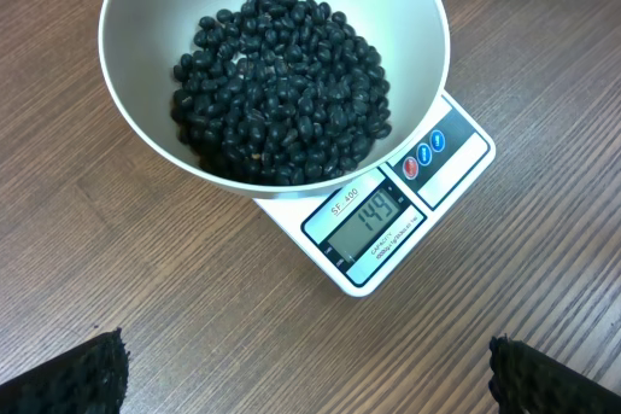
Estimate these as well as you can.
### Ignore everything else; how wide is the display?
2.2 cm.

### The length of the display is what?
5.0 cm.

